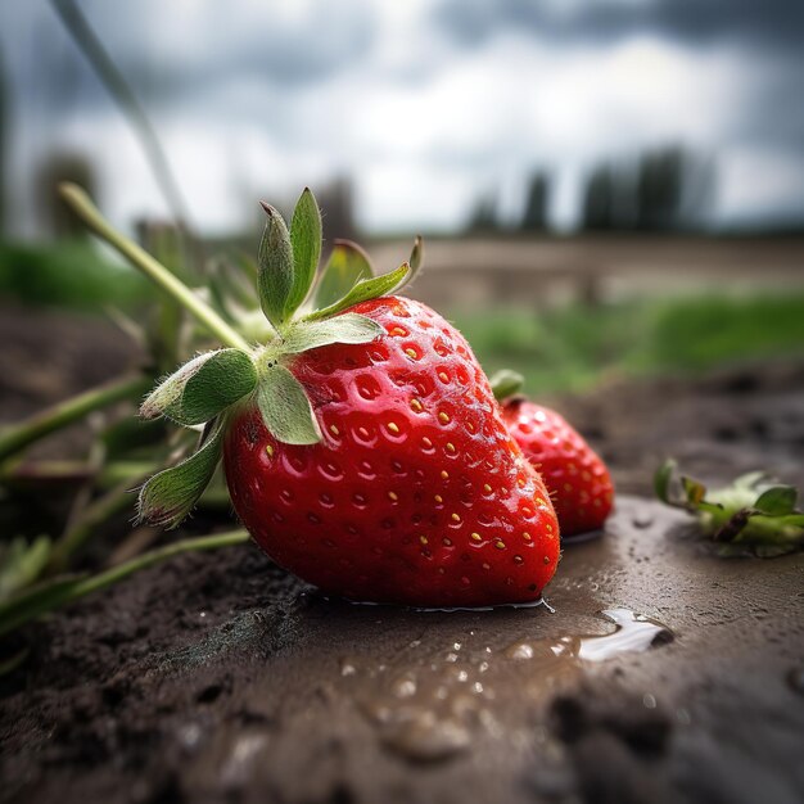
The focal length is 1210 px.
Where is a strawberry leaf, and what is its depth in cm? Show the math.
Position in the image: (303, 248)
Opposite edges: (292, 315), (308, 189)
Size in pixels = √((308 - 292)² + (315 - 189)²) = 127 px
True size ≈ 1.3 cm
Distance = focal length × true size / size in pixels = 1210 × 1.3 / 127 = 12.4 cm
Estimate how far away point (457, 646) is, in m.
0.109
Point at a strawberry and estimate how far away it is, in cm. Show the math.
Position in the image: (360, 438)
Opposite edges: (221, 330), (529, 600)
Size in pixels = √((529 - 221)² + (600 - 330)²) = 410 px
True size ≈ 3.9 cm
Distance = focal length × true size / size in pixels = 1210 × 3.9 / 410 = 11.5 cm
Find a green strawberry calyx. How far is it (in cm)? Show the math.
Position in the image: (245, 362)
Opposite edges: (138, 516), (335, 242)
Size in pixels = √((335 - 138)² + (516 - 242)²) = 337 px
True size ≈ 3.3 cm
Distance = focal length × true size / size in pixels = 1210 × 3.3 / 337 = 11.8 cm
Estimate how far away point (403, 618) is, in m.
0.116
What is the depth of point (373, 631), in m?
0.114
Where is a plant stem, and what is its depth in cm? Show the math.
Position in the image: (150, 266)
Opposite edges: (59, 186), (249, 351)
Size in pixels = √((249 - 59)² + (351 - 186)²) = 252 px
True size ≈ 2.9 cm
Distance = focal length × true size / size in pixels = 1210 × 2.9 / 252 = 13.9 cm
